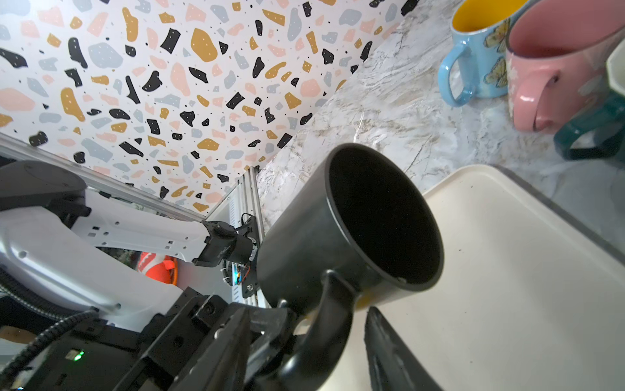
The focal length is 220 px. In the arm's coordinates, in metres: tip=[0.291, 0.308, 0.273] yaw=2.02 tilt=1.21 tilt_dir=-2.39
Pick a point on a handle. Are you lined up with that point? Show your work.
Handle: pixel (528, 94)
Spot straight below the gripper: (440, 347)
Error right in the picture ≈ 0.163 m
Error up in the picture ≈ 0.177 m
Picture right, in the arm's axes = (cos(yaw), sin(yaw)) = (cos(2.02), sin(2.02)) = (-0.434, 0.901)
Picture up, in the arm's axes = (-sin(yaw), cos(yaw)) = (-0.901, -0.434)
Move = error right · picture right + error up · picture up = 0.163 · (-0.434, 0.901) + 0.177 · (-0.901, -0.434) = (-0.230, 0.070) m
Goal = tip + move = (0.291, 0.308) + (-0.230, 0.070) = (0.061, 0.378) m
Distance to move = √((-0.230)² + 0.070²) = 0.240 m
Lined up (within 0.02 m)? 0.240 ≥ 0.02, so no
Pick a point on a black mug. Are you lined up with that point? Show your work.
Black mug: pixel (352, 245)
Spot straight below the gripper: (440, 347)
Error right in the picture ≈ 0.029 m (measured in the arm's xy plane; from this camera angle, the point appears left of the landing spot)
Error up in the picture ≈ 0.021 m
Picture right, in the arm's axes = (cos(yaw), sin(yaw)) = (cos(2.02), sin(2.02)) = (-0.434, 0.901)
Picture up, in the arm's axes = (-sin(yaw), cos(yaw)) = (-0.901, -0.434)
Move = error right · picture right + error up · picture up = 0.029 · (-0.434, 0.901) + 0.021 · (-0.901, -0.434) = (-0.032, 0.017) m
Goal = tip + move = (0.291, 0.308) + (-0.032, 0.017) = (0.259, 0.325) m
Distance to move = √((-0.032)² + 0.017²) = 0.036 m
Lined up (within 0.02 m)? 0.036 ≥ 0.02, so no
